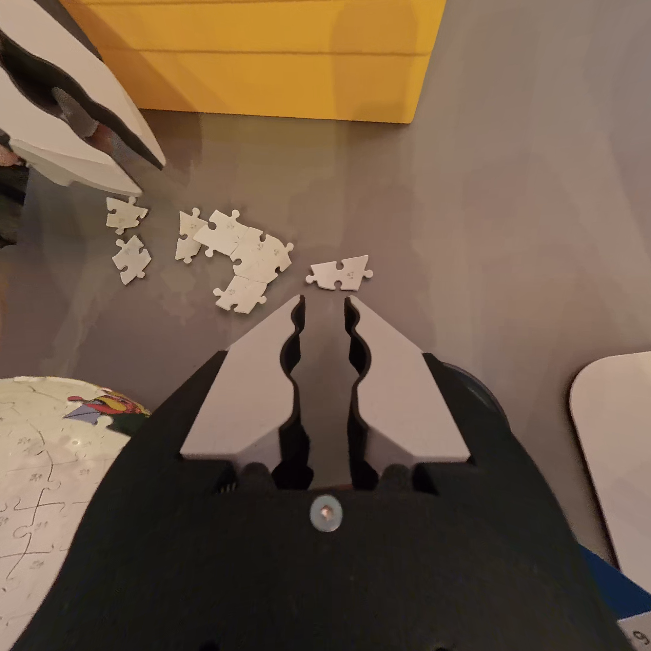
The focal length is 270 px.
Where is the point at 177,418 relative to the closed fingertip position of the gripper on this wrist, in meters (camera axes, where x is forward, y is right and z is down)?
(-0.082, -0.039, 0.039)

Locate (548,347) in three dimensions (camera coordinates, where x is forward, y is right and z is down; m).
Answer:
(0.167, 0.136, 0.013)

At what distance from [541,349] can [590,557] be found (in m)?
0.103

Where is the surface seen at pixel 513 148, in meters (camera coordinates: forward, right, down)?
(0.194, 0.134, -0.126)

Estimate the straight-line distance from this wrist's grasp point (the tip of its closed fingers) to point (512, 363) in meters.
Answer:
0.121

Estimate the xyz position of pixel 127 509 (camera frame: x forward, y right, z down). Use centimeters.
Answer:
(5.3, -3.9, 3.6)

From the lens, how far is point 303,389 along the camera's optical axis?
182mm

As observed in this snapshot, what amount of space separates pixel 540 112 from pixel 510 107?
2.0cm

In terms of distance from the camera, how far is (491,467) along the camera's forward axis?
61 millimetres

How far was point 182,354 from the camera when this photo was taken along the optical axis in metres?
0.198

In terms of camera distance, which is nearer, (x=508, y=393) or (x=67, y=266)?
(x=508, y=393)

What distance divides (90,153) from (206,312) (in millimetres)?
110

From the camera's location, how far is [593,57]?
199 mm

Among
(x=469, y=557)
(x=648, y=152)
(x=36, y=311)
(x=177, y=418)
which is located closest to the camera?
(x=469, y=557)

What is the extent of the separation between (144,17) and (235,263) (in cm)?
15.3

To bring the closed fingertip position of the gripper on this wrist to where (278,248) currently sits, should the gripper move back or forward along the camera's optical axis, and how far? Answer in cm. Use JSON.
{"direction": "forward", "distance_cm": 4.6}

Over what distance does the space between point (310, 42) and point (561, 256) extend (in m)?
0.204

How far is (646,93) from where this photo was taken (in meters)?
0.189

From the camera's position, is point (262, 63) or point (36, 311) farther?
point (36, 311)

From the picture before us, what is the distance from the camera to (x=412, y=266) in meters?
0.188

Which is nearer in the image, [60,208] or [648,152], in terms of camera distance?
[648,152]

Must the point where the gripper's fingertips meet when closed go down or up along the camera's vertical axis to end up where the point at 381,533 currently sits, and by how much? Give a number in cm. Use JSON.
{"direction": "down", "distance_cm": 5.0}

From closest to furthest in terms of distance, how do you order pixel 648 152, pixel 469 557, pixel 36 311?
1. pixel 469 557
2. pixel 648 152
3. pixel 36 311

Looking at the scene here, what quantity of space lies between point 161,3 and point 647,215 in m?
0.320

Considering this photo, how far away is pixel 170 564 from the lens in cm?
4.3

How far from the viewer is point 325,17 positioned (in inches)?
5.89

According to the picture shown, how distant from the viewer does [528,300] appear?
17.3 cm
